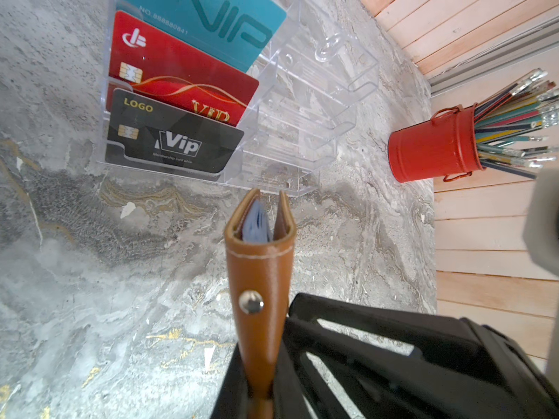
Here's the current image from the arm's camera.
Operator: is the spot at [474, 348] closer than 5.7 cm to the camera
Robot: No
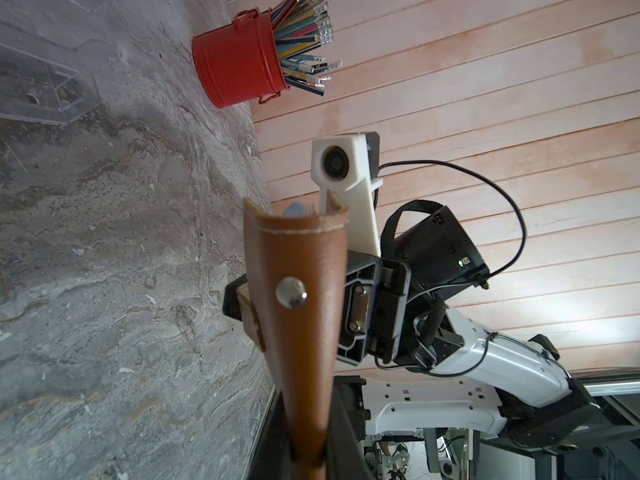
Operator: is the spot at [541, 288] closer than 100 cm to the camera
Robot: Yes
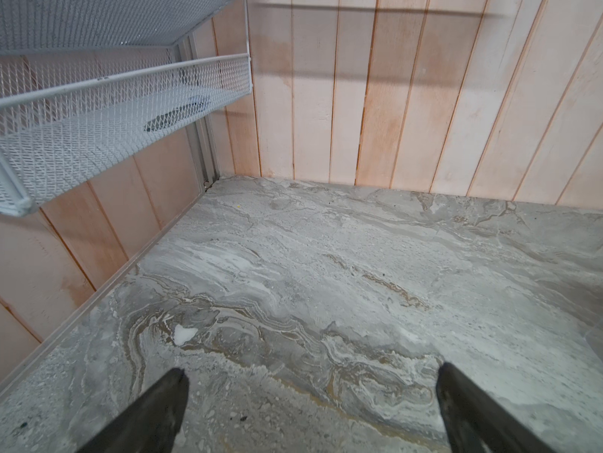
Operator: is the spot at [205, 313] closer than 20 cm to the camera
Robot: No
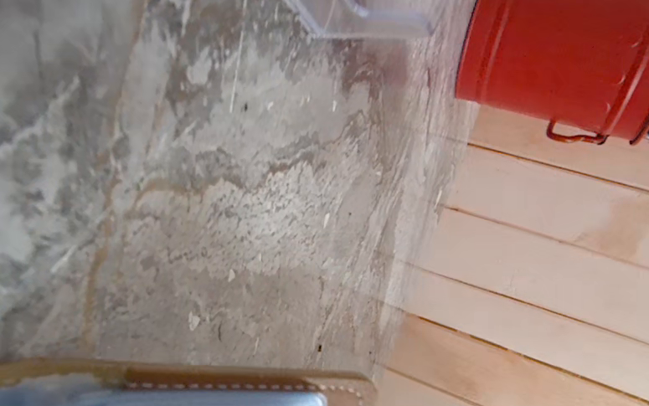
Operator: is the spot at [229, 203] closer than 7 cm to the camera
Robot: No
